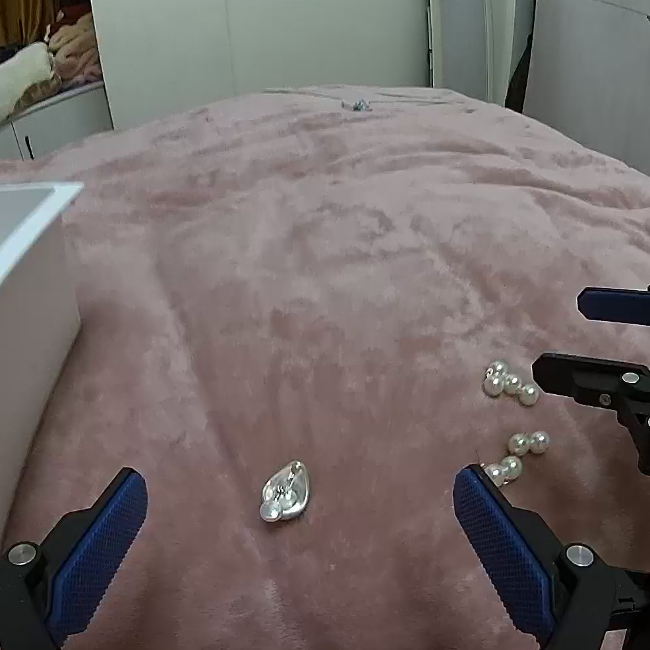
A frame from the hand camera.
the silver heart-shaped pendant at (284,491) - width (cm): 2.0
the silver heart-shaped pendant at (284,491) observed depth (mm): 165
